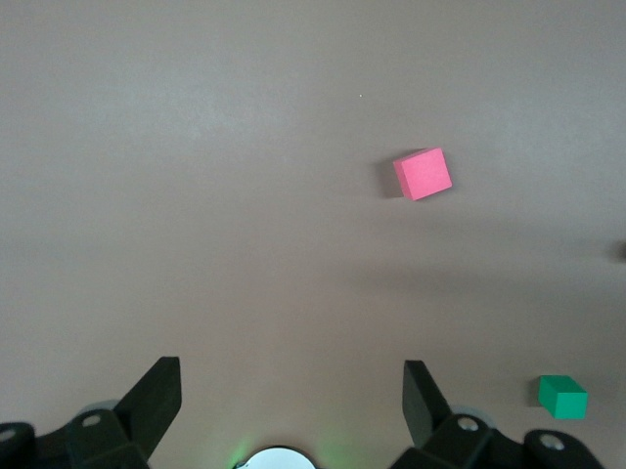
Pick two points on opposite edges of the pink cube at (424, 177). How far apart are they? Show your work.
Physical span: about 6.3 cm
Opposite edges: (416, 153), (430, 194)
Apparent span = sqrt((430 - 416)^2 + (194 - 153)^2) = 43 px
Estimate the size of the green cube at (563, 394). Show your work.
Physical span: about 7.1 cm
Opposite edges: (563, 375), (563, 418)
Apparent span = 418 - 375 = 43 px
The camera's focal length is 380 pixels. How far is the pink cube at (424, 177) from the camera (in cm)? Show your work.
Distance from the camera = focal length * physical span / apparent span = 380 * 6.3 / 43 = 55.7 cm
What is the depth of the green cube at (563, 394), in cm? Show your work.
Distance from the camera = focal length * physical span / apparent span = 380 * 7.1 / 43 = 62.7 cm
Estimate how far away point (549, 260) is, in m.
0.623
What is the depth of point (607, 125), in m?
0.577
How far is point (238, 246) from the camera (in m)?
0.628
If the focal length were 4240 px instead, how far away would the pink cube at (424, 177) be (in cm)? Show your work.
Distance from the camera = focal length * physical span / apparent span = 4240 * 6.3 / 43 = 621.2 cm
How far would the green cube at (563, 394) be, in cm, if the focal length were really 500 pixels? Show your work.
Distance from the camera = focal length * physical span / apparent span = 500 * 7.1 / 43 = 82.6 cm
